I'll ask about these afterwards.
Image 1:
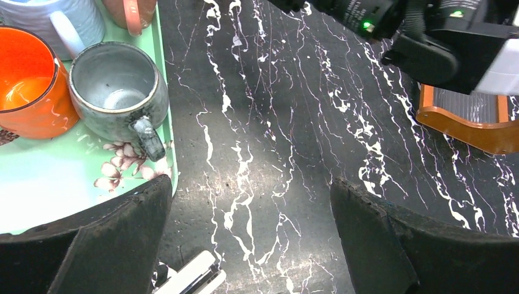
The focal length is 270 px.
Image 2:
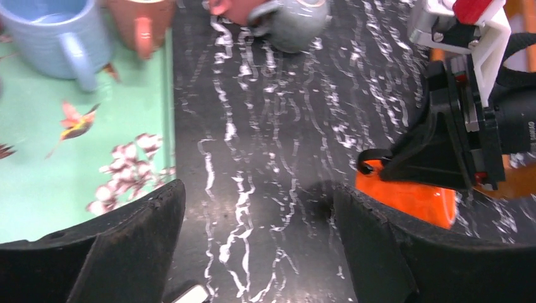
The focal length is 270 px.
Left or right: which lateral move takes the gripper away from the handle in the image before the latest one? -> right
